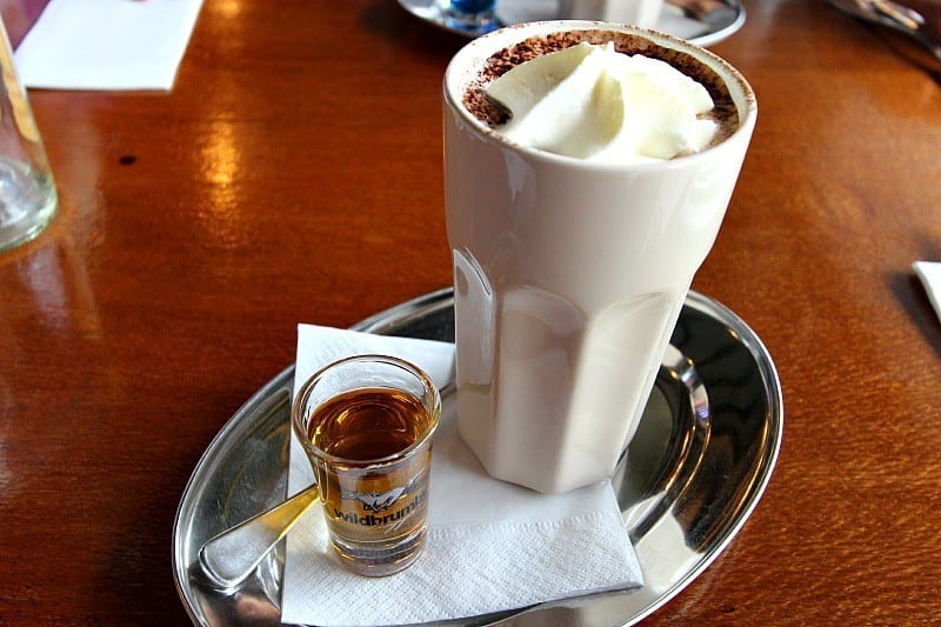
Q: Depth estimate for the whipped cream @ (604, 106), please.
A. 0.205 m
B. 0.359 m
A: B
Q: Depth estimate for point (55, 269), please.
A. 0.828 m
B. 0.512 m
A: B
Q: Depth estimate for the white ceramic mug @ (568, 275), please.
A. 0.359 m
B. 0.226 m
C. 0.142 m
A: A
